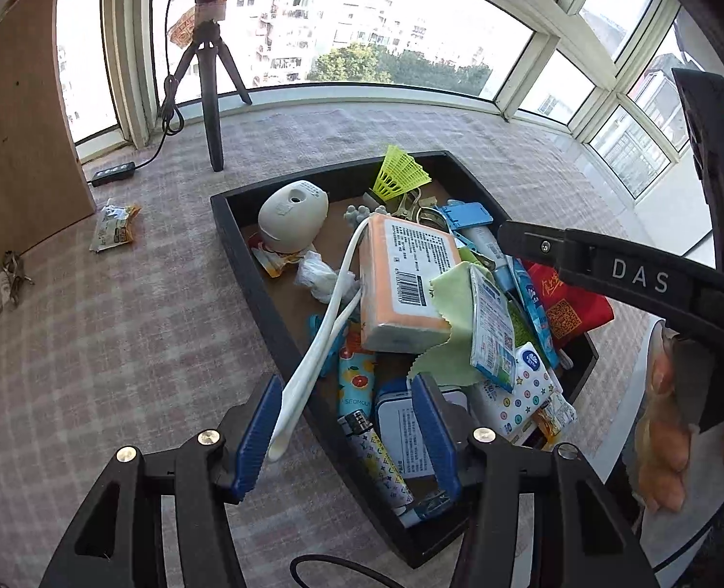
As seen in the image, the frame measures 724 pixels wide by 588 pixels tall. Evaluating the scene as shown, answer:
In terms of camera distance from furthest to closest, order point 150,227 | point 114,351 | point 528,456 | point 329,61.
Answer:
1. point 329,61
2. point 150,227
3. point 114,351
4. point 528,456

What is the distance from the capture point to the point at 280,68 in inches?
14.42

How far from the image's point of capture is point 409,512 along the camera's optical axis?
173 millimetres

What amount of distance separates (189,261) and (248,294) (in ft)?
0.237

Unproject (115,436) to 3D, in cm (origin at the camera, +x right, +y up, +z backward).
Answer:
(-17.7, -10.2, -13.9)

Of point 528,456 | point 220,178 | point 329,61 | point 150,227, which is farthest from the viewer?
point 329,61

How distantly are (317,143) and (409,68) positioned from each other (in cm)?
34.8

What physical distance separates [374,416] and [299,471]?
2.66 inches

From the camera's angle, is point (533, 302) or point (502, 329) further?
point (533, 302)

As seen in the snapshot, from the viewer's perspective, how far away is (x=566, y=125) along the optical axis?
3.228 feet

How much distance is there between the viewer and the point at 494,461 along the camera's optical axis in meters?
0.063

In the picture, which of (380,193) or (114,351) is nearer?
(114,351)

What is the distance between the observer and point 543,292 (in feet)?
0.890

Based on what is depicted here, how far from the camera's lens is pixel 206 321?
0.668ft

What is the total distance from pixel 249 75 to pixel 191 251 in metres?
0.333

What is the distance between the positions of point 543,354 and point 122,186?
47.7 cm

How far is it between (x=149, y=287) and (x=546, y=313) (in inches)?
14.87

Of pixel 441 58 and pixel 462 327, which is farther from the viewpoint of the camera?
pixel 441 58

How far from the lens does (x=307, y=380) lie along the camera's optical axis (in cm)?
16.5

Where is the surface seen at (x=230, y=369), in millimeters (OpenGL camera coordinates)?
(-94, -54, -193)

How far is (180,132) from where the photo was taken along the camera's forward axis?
0.970 ft

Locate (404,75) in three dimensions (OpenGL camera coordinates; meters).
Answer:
(0.095, 0.457, -0.494)

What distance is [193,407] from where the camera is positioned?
172 mm
